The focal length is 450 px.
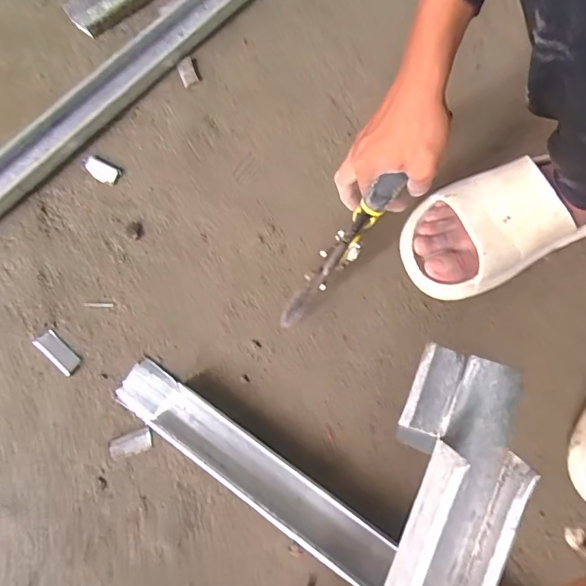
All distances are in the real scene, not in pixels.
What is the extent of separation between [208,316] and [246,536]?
21.3 centimetres

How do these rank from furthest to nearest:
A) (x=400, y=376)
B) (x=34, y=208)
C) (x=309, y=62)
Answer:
1. (x=309, y=62)
2. (x=34, y=208)
3. (x=400, y=376)

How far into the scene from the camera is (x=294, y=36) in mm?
581

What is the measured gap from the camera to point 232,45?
578 millimetres

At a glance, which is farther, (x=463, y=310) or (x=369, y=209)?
(x=463, y=310)

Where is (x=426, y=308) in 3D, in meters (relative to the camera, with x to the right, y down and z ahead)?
(0.141, 0.016, 0.476)

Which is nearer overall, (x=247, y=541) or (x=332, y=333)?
(x=247, y=541)

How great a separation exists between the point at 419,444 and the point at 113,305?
34.1 cm

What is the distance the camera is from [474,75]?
21.76 inches

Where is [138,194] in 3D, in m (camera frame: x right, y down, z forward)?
(-0.175, -0.111, 0.512)

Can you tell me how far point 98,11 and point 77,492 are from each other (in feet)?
1.951

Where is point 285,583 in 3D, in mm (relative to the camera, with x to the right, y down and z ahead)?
(-7, 258, 401)

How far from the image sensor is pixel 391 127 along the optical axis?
0.369 m

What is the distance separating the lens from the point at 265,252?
0.496m

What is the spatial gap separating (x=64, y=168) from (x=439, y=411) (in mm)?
493

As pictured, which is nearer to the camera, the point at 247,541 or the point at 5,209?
the point at 247,541

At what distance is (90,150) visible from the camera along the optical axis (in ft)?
1.724

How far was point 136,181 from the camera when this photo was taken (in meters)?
0.516

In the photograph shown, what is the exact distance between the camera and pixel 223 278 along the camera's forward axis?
1.605 ft

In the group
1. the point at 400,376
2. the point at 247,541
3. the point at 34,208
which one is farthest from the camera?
the point at 34,208

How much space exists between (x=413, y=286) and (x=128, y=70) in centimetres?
42.0

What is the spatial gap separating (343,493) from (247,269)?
0.798ft

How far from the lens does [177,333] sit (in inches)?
18.51
